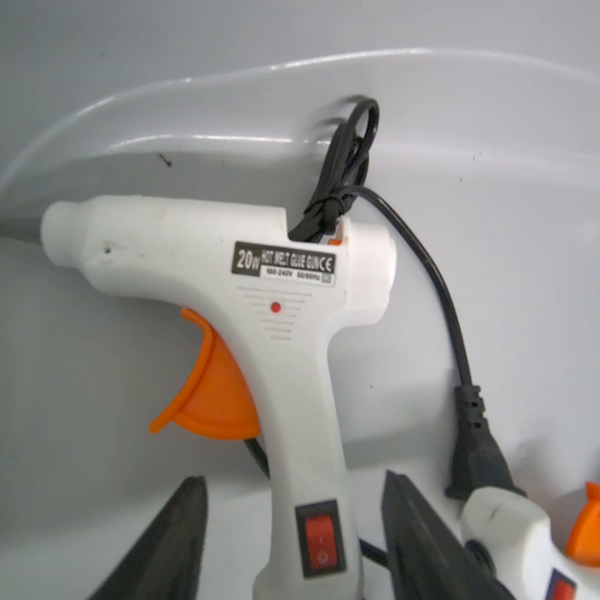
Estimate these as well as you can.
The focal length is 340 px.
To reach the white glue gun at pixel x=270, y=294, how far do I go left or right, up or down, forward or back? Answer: Roughly 1 cm left, 5 cm up and 2 cm forward.
